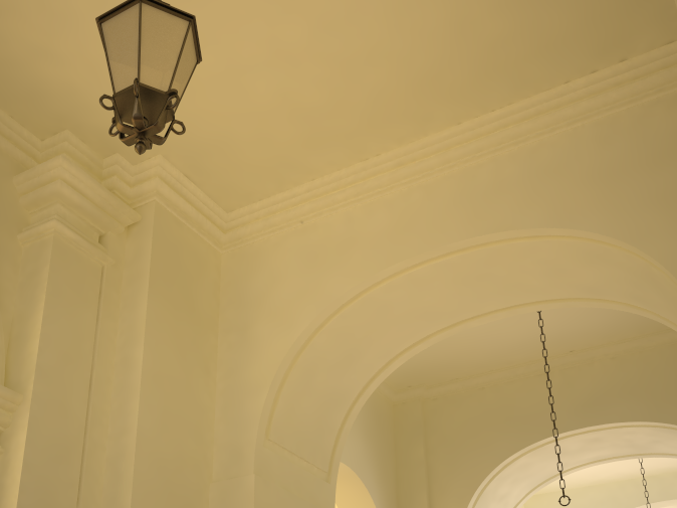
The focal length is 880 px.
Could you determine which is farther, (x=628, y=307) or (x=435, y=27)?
(x=628, y=307)

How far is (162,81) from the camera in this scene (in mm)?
3892

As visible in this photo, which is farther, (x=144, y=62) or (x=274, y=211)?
(x=274, y=211)

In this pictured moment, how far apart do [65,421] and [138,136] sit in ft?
11.0

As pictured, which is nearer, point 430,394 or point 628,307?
point 628,307

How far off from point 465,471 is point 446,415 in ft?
2.75

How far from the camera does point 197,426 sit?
732 cm

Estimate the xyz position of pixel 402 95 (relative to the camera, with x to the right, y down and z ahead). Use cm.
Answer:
(49, -123, 724)

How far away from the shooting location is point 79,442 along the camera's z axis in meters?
6.48

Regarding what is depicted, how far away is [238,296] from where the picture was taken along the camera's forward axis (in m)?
8.16

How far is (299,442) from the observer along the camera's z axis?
308 inches

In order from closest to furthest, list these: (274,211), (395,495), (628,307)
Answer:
(628,307) < (274,211) < (395,495)

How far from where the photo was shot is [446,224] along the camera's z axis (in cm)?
737

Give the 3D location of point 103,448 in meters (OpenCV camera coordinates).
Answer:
(-1.83, 1.50, 6.65)

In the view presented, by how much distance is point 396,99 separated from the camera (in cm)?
728

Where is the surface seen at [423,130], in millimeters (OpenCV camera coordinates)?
(696, -1002, 7594)

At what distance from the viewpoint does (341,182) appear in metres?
7.98

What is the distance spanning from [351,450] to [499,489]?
223 centimetres

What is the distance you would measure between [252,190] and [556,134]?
2.69m

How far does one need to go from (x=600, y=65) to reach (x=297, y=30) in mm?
2310

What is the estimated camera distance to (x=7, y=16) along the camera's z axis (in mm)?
6455

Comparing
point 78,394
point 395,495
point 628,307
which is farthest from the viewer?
point 395,495

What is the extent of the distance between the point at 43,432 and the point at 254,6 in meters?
3.38
